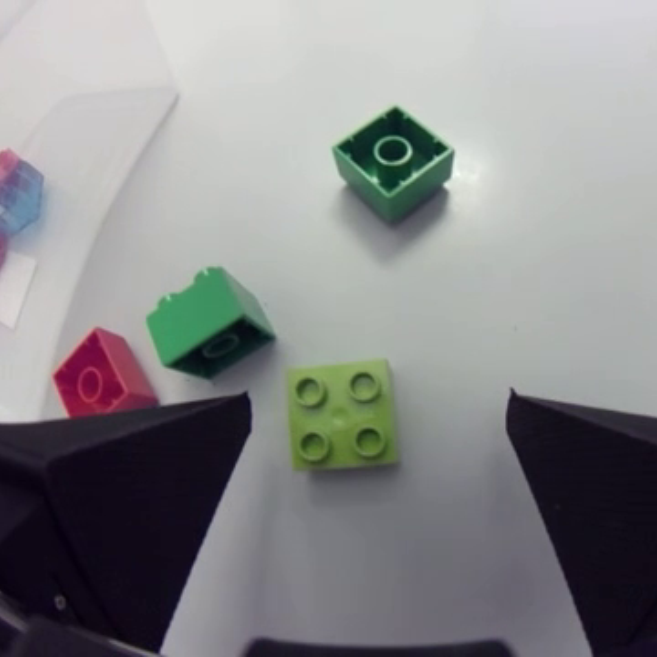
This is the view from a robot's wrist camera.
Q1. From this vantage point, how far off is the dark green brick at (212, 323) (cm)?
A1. 11.6 centimeters, roughly.

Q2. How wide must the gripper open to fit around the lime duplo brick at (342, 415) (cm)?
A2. I'd estimate 3.1 centimeters.

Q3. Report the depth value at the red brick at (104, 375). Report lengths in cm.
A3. About 12.6 centimeters from the camera.

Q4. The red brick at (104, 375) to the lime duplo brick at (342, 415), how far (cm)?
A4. About 9.0 centimeters, straight-line.

